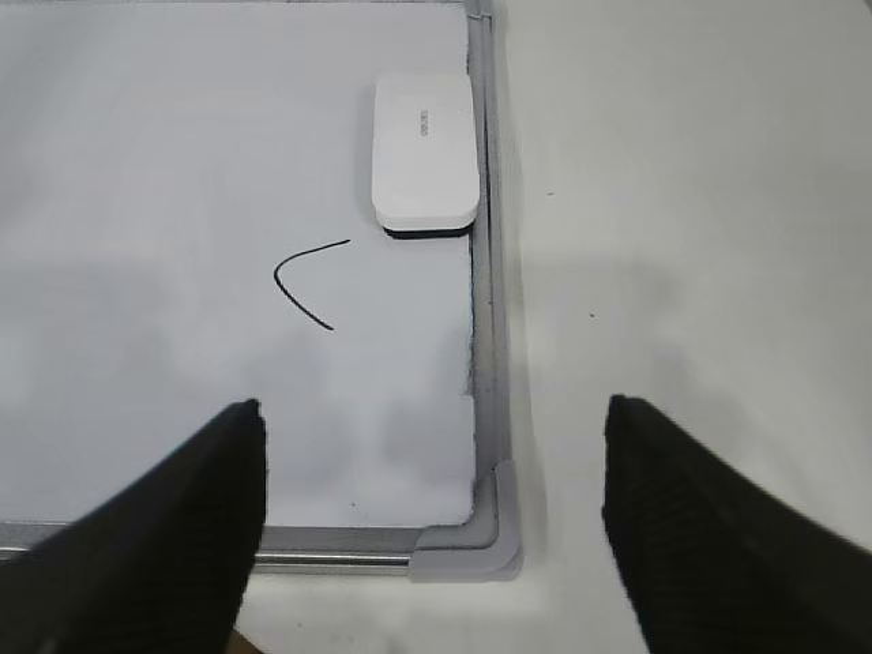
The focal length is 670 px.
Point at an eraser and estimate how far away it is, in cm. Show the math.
Pixel: (425, 150)
Endpoints: (372, 152), (476, 146)
Size in pixels = sqrt((476 - 372)^2 + (152 - 146)^2) = 104 px
Real size: about 6.1 cm
Depth = focal length * real size / size in pixels = 670 * 6.1 / 104 = 39.3 cm
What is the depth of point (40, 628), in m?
0.060
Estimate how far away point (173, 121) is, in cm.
45.3
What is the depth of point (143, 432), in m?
0.323
